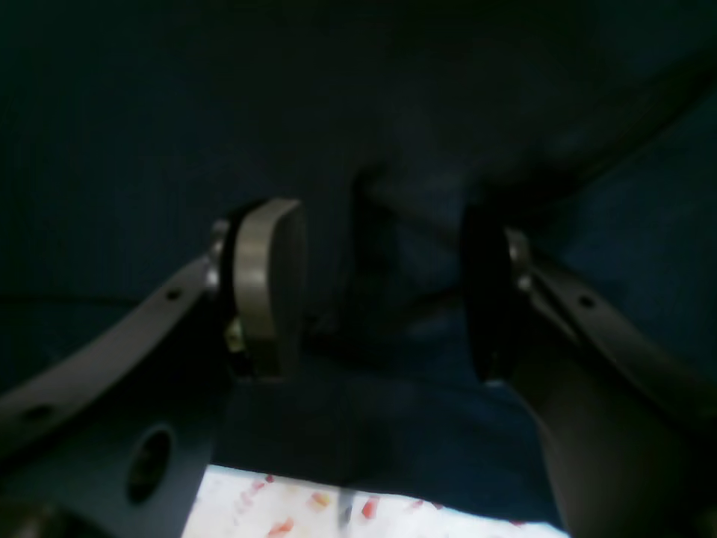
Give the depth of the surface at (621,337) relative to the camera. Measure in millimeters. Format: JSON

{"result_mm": 65}

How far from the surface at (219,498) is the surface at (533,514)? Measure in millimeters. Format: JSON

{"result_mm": 207}

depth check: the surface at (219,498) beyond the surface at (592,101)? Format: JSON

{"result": true}

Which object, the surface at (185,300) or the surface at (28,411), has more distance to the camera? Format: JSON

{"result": "surface at (185,300)"}

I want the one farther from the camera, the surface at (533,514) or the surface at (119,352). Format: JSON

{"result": "surface at (533,514)"}

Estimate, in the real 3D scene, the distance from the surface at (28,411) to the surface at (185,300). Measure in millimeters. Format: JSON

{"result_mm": 31}

